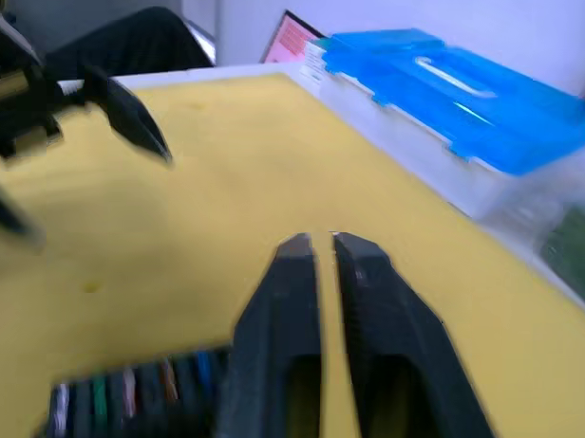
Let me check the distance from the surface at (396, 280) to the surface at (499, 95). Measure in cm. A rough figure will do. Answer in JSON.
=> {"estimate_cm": 45}
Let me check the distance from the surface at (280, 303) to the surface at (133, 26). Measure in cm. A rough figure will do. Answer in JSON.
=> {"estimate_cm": 96}
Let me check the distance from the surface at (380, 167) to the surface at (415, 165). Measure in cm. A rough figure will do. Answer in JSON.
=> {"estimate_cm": 4}
